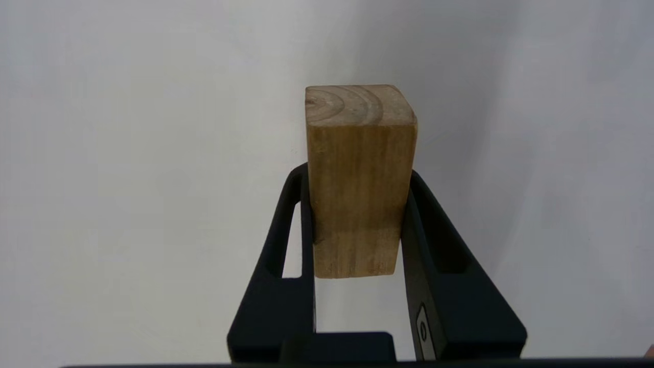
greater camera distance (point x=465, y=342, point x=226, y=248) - Point x=226, y=248.
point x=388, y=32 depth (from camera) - 5.5 inches.
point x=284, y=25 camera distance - 5.6 inches.
